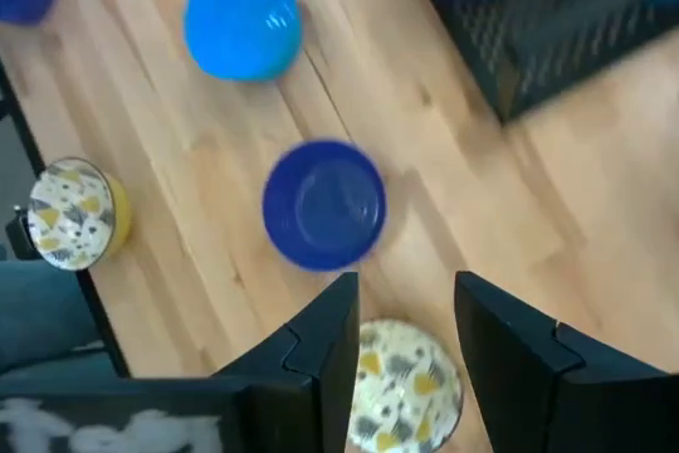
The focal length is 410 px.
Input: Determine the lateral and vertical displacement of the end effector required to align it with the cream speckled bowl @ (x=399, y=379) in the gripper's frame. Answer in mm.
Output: It's 9 mm to the right and 215 mm down.
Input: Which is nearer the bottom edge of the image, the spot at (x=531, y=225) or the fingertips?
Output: The fingertips are nearer the bottom of the image than the spot at (x=531, y=225).
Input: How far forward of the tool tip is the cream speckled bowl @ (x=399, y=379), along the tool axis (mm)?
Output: That'd be 212 mm.
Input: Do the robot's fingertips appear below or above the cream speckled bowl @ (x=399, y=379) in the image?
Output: The robot's fingertips appear above the cream speckled bowl @ (x=399, y=379) in the image.
